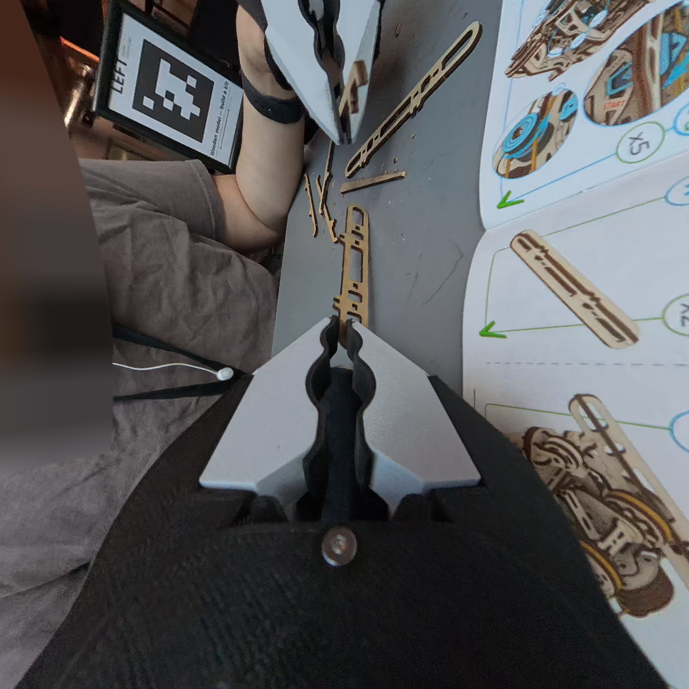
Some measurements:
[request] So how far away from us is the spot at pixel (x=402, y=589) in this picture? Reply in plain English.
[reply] I'd say 1.8 in.
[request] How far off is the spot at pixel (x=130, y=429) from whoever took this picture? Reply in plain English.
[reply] The camera is 10.6 in from the spot at pixel (x=130, y=429).
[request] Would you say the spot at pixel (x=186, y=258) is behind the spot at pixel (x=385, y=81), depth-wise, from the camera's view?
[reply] yes
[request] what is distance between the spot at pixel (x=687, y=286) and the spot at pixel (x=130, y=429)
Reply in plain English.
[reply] Looks like 14.0 in.
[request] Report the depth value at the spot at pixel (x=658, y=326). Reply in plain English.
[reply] Roughly 2.8 in from the viewpoint.
